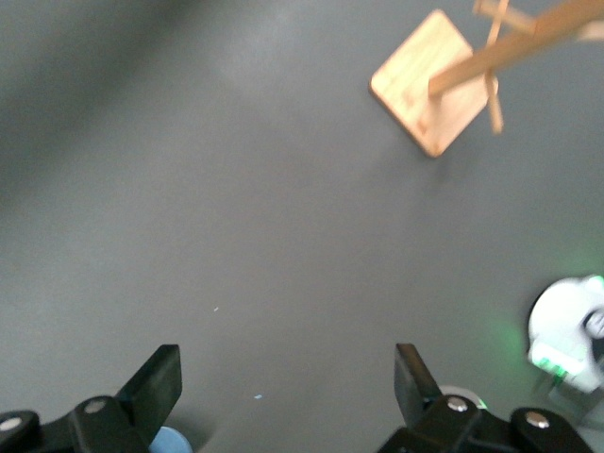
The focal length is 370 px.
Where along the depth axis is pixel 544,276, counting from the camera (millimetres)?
650
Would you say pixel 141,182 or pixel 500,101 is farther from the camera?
pixel 500,101
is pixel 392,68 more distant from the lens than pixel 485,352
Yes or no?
No
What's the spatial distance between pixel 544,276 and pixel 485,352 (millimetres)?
172
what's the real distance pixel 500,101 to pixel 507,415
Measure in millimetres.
565
